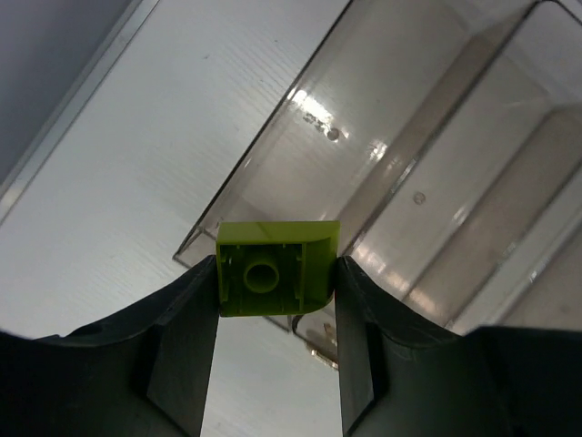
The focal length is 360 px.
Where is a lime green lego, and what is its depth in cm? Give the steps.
Pixel: (275, 264)
Edges: (218, 269), (333, 268)
Apparent size = sqrt((333 - 218)^2 + (269 - 268)^2) = 115 px
Actual size ≈ 4.2 cm
Distance = focal length * actual size / apparent size = 360 * 4.2 / 115 = 13.1 cm
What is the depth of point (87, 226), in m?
0.254
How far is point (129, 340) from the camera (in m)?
0.063
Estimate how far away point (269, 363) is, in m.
0.279
